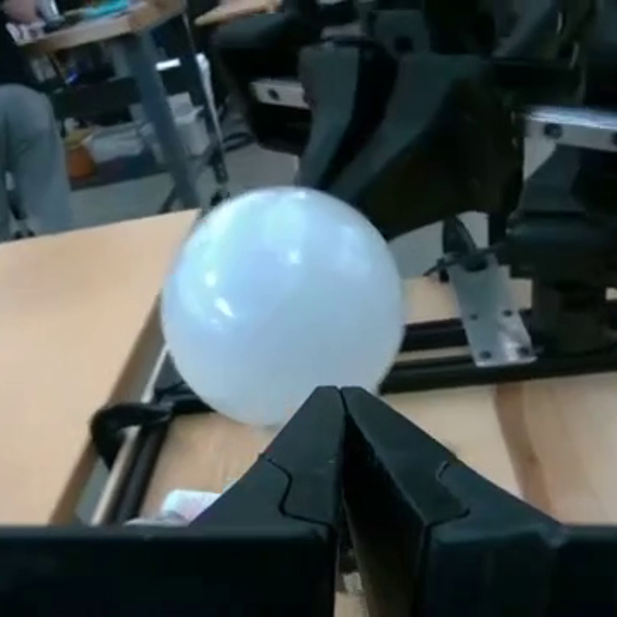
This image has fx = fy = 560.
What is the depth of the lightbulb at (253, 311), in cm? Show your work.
True size ≈ 6.5 cm
Edges: (167, 341), (394, 263)
Size in the image = √((394 - 167)² + (341 - 263)²) = 240 px
Depth = focal length · true size / size in the image = 560 · 6.5 / 240 = 15.2 cm
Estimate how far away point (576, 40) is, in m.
0.205
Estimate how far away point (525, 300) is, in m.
0.533
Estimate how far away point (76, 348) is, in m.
0.650
